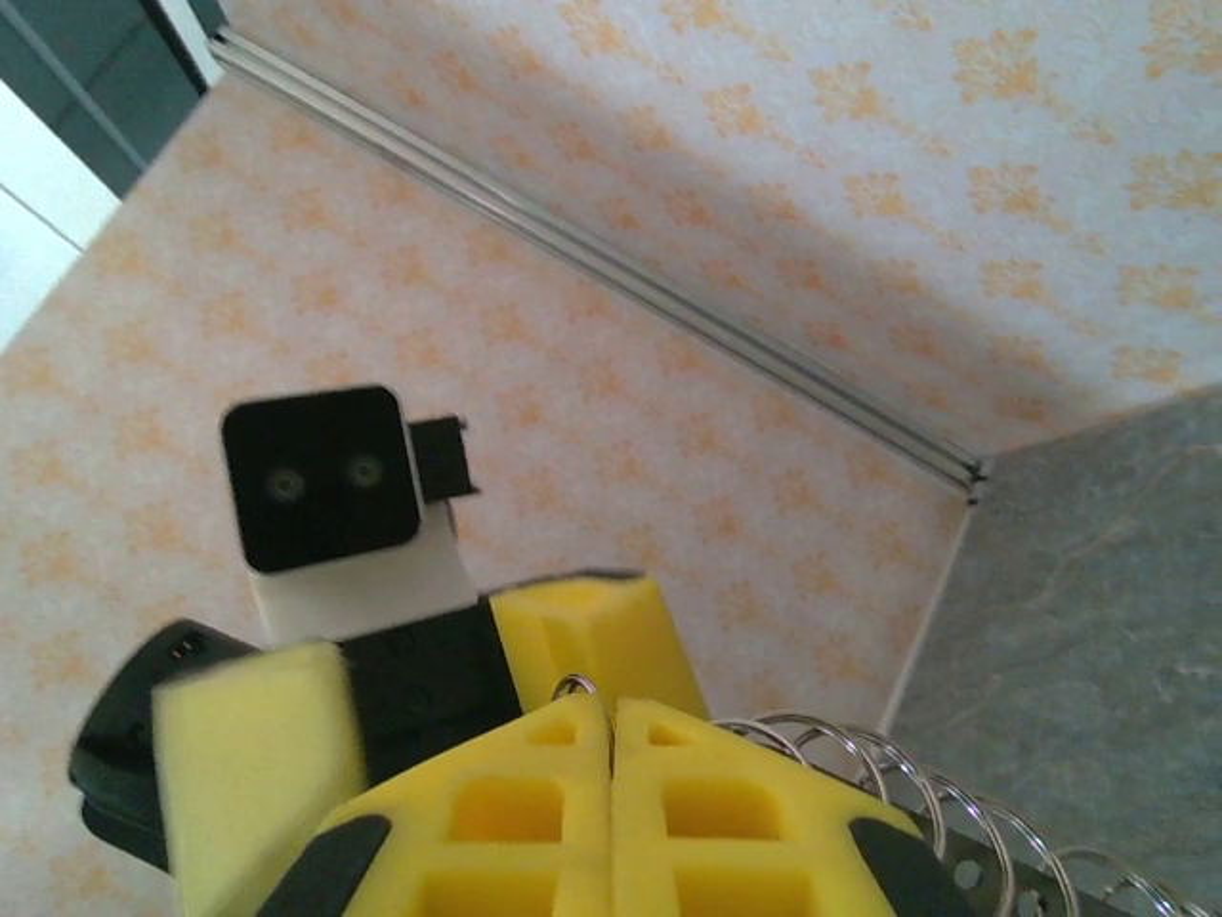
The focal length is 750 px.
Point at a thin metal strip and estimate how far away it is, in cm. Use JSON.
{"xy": [252, 62], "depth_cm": 78.1}
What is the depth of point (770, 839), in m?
0.070
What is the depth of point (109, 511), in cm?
70.8
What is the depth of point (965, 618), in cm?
67.7
